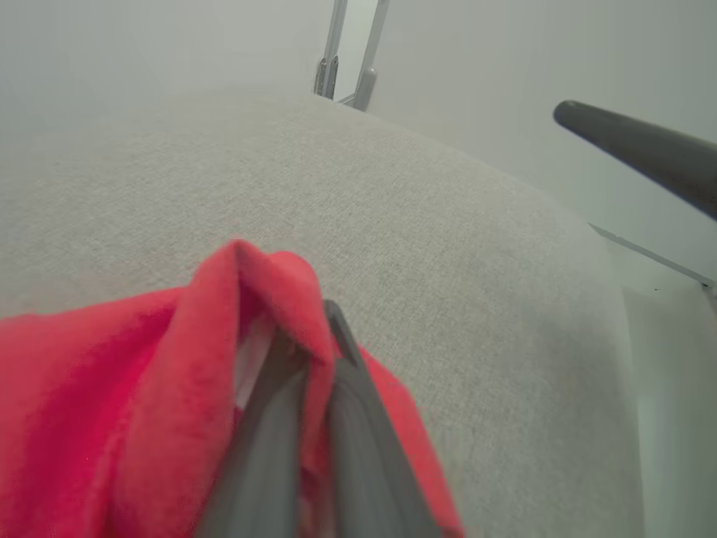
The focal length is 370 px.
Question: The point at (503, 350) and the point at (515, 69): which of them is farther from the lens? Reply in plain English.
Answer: Out of the point at (503, 350) and the point at (515, 69), the one further from the camera is the point at (515, 69).

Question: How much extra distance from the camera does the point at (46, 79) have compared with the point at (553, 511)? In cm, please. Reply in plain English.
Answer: Compared with the point at (553, 511), the point at (46, 79) is farther from the lens by 31.8 cm.

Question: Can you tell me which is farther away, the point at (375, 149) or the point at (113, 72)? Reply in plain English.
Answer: Looking at the point at (375, 149) and the point at (113, 72), the one further back is the point at (113, 72).

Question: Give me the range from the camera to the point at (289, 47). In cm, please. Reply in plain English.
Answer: Relative to the camera, the point at (289, 47) sits at a depth of 94.1 cm.

